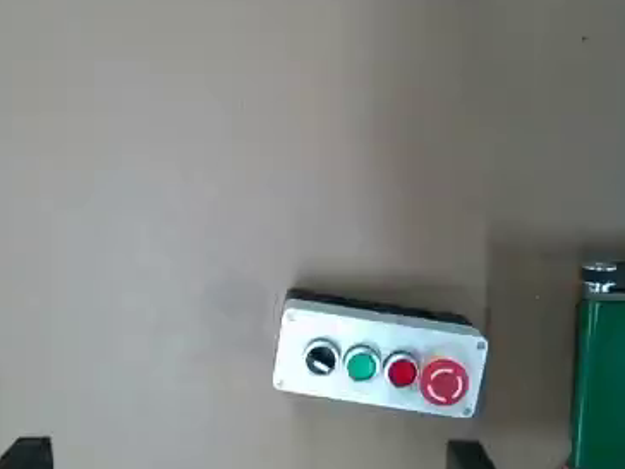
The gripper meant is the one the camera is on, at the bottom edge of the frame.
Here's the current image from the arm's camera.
**from the fingertips, is the control box located at (378,363) under 38 inches away
Format: JSON**
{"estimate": true}

